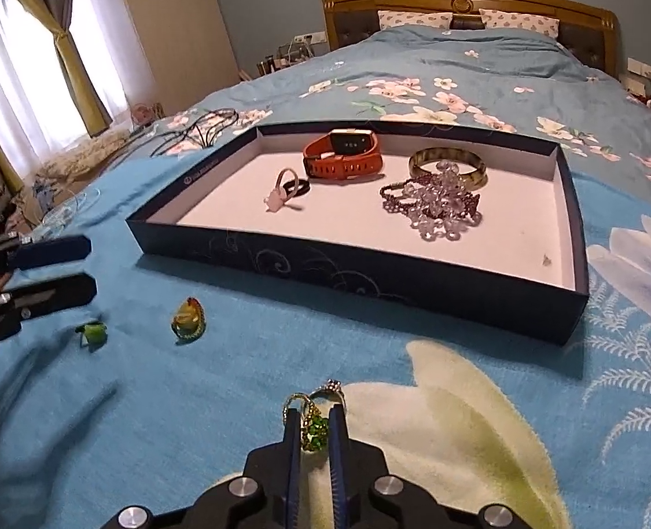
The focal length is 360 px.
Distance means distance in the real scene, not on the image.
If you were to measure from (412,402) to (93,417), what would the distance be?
16.2 cm

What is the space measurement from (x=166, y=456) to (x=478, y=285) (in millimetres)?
153

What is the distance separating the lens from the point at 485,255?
0.189 m

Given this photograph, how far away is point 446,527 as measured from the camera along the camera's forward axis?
0.056 metres

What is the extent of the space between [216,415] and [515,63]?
167.8 cm

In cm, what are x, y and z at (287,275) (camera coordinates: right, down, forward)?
(-2.1, 0.6, 19.8)

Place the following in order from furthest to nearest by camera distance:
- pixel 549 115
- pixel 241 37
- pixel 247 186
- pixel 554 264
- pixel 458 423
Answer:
pixel 241 37 > pixel 549 115 > pixel 247 186 > pixel 554 264 > pixel 458 423

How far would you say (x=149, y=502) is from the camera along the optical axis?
0.109 metres

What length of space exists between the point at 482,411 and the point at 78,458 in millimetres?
192

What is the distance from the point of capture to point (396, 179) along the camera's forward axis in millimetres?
272

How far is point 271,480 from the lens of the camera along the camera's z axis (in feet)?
0.247

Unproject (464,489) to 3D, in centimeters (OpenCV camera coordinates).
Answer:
(5.0, 7.5, 9.7)

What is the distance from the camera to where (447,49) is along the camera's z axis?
54.25 inches

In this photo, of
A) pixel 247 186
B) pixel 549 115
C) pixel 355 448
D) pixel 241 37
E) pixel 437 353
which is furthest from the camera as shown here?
pixel 241 37

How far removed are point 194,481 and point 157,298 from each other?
0.130m

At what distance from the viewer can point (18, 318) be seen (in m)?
0.119

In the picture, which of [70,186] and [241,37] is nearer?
[70,186]

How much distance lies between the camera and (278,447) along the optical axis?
0.089 metres

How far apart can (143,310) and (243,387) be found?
0.337ft

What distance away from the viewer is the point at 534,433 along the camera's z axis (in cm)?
10.7

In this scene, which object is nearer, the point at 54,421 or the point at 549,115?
the point at 54,421

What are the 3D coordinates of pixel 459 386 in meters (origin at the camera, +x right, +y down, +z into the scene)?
(0.055, 0.047, 0.131)

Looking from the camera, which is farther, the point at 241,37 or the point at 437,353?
the point at 241,37
